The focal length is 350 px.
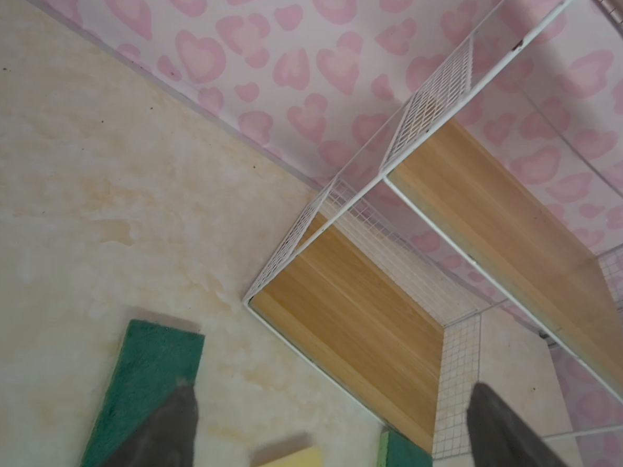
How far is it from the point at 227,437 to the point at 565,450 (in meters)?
0.634

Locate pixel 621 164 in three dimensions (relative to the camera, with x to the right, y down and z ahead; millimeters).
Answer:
(473, -99, 505)

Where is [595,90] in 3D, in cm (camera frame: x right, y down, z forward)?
(38.2, -18.0, 43.9)

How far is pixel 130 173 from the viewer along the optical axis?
42.0 cm

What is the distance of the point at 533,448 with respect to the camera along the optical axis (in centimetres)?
7.0

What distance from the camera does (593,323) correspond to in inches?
12.36

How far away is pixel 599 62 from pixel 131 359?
610mm

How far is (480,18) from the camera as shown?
1.327ft

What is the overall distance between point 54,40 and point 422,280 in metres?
0.632

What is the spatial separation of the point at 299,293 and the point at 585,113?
46.0 cm

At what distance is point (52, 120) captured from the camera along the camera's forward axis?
0.397 meters

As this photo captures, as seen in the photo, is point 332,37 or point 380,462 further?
point 332,37

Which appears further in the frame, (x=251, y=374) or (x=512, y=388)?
(x=512, y=388)

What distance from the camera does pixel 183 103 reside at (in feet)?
1.694

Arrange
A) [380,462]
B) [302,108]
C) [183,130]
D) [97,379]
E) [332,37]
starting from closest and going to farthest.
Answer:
[97,379] → [380,462] → [332,37] → [183,130] → [302,108]

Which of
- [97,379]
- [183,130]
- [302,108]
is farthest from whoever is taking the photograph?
[302,108]

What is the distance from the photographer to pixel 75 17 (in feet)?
1.606

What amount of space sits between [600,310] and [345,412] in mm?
289

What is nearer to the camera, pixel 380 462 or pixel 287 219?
pixel 380 462

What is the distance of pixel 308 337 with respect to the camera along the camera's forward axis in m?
0.433

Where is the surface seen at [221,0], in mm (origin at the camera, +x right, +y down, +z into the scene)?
(-116, -284, 440)

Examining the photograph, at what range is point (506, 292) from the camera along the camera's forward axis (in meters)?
0.276

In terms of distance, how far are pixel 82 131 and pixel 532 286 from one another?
0.485m
